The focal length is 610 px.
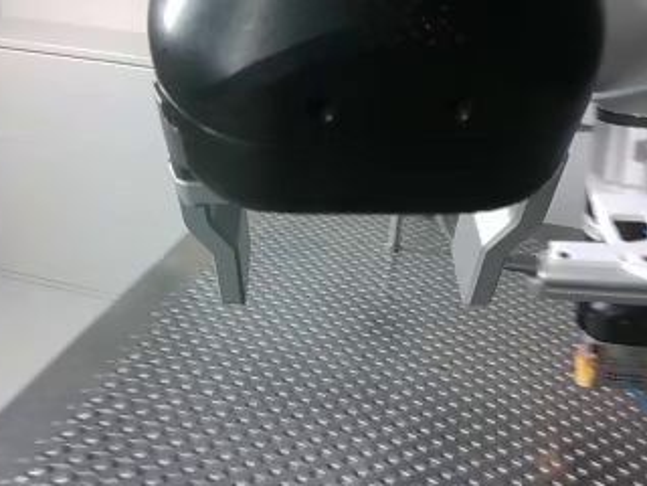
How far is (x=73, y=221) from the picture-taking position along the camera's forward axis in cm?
170.9

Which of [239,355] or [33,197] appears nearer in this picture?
[239,355]

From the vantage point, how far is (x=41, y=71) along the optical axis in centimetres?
151.9

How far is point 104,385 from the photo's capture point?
0.510 metres

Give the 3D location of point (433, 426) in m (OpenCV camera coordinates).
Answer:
(0.090, 0.150, 0.502)

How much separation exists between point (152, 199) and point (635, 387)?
4.389 feet

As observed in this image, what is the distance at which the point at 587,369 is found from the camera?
1.598 feet

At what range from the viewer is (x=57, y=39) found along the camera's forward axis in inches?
60.03

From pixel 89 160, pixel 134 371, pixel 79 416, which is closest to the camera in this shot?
pixel 79 416

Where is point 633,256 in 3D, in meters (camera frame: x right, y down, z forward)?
(0.182, 0.008, 0.366)

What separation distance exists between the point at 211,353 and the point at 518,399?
276 millimetres

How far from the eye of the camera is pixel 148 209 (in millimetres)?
1622

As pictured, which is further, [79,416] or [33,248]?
[33,248]

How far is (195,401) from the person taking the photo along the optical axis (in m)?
0.502

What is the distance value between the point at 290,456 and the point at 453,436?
134mm

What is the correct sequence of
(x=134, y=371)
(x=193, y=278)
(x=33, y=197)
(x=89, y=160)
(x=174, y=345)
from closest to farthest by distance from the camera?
(x=134, y=371), (x=174, y=345), (x=193, y=278), (x=89, y=160), (x=33, y=197)

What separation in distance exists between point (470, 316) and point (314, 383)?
203mm

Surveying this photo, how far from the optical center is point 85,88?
1506 mm

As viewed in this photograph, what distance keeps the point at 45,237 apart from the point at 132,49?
0.633 meters

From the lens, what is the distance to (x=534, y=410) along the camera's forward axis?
0.528m

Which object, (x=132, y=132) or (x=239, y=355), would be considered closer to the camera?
(x=239, y=355)

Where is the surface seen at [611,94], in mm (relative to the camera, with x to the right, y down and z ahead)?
(180, -93, 393)

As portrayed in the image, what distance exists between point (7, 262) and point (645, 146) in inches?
73.73
